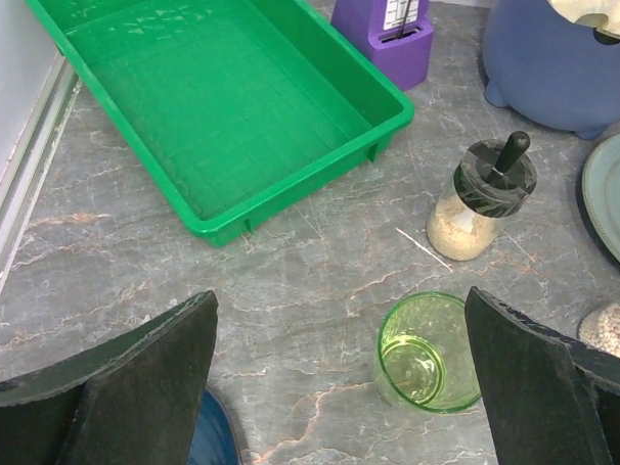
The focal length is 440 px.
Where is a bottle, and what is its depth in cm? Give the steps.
Pixel: (489, 186)
Opposite edges: (453, 172), (512, 215)
Size in the image = sqrt((512 - 453)^2 + (215 - 172)^2) = 73 px
Real size ≈ 5.8 cm
Depth = focal length * real size / size in the image = 440 * 5.8 / 73 = 35.0 cm
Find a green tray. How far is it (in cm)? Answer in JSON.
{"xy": [249, 102], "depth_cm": 48.8}
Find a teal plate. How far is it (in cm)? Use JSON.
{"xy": [619, 186], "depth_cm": 48.5}
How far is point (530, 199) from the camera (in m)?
0.477
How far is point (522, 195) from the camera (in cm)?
34.3
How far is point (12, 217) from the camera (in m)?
0.415
